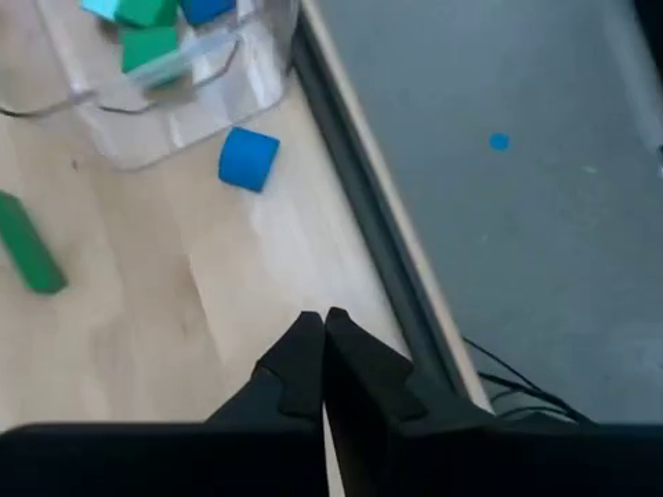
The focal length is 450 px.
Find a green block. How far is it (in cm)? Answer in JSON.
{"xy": [42, 275], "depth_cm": 28.4}
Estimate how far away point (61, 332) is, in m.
0.297
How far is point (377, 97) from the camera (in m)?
1.206
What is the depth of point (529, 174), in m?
1.148
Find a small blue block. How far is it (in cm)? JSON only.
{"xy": [250, 147], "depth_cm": 28.5}
